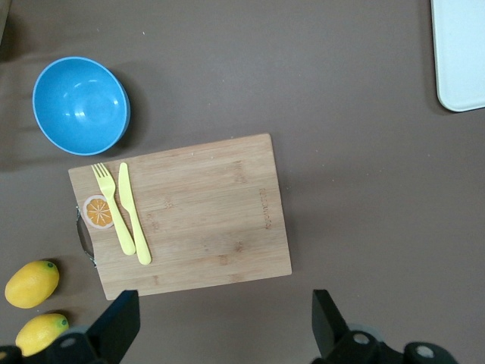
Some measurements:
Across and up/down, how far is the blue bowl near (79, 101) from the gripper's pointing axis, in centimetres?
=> left 24.1, up 16.4
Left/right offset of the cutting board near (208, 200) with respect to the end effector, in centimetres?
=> left 4.9
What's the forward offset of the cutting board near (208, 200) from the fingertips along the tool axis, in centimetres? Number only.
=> 30.6
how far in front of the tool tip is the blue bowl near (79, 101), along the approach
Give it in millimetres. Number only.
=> 294
